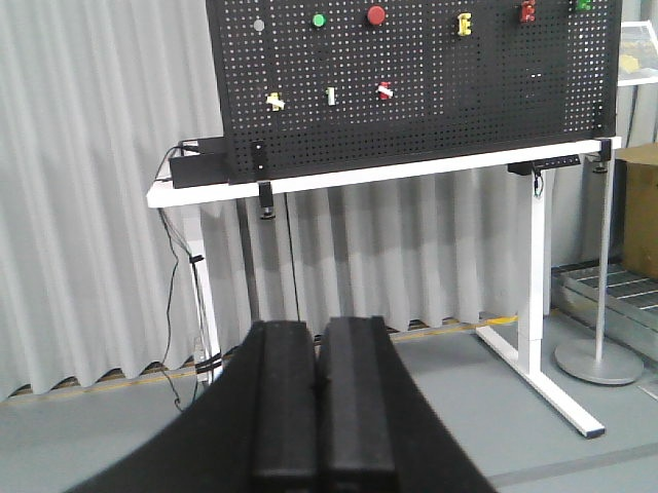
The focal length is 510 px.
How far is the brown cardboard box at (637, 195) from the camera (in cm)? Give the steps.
True span ≈ 52.6 cm
Edges: (637, 147), (637, 272)
Span in pixels = 272 - 147 = 125 px
Depth = focal length * true span / span in pixels = 510 * 52.6 / 125 = 214.6 cm
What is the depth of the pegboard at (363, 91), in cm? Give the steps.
True span ≈ 97.0 cm
Edges: (219, 91), (615, 91)
Span in pixels = 615 - 219 = 396 px
Depth = focal length * true span / span in pixels = 510 * 97.0 / 396 = 124.9 cm
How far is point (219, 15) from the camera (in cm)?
105.4
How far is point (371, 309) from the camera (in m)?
2.048
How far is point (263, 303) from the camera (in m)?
1.955
